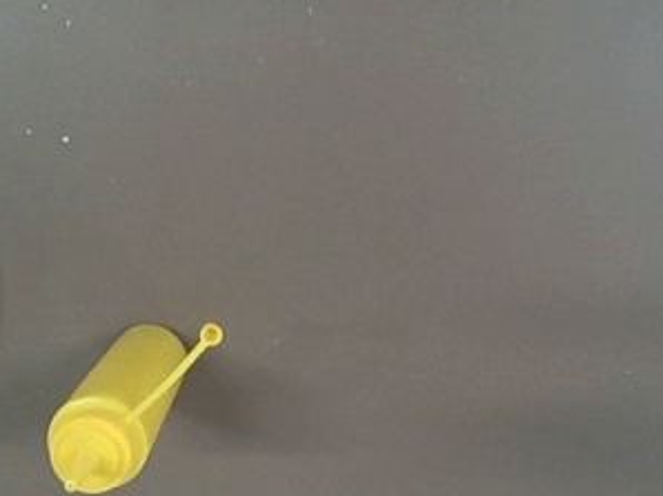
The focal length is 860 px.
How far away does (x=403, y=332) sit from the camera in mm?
533

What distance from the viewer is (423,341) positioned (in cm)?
53.5

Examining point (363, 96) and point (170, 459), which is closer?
point (363, 96)

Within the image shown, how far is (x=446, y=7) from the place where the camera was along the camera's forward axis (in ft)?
1.650

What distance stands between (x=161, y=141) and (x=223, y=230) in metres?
0.065

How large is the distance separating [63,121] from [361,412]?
0.838 ft

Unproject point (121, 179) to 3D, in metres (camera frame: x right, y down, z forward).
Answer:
(-0.127, -0.042, 0.518)

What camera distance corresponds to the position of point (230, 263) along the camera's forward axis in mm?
527

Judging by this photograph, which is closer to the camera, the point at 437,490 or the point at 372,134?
the point at 372,134

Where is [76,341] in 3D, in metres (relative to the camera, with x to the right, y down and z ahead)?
(-0.160, 0.059, 0.535)

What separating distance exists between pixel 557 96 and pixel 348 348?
0.196m

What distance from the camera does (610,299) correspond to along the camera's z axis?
531 mm

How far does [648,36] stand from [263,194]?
9.57 inches

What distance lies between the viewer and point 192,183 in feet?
1.702

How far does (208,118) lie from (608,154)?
0.784 feet

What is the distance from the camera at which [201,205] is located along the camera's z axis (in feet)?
1.709

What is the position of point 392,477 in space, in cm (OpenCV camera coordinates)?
(3.9, 14.7, 54.9)

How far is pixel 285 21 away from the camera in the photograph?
50.4 cm

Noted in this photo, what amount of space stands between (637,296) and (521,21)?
0.594 ft

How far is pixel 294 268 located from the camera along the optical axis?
1.729 feet
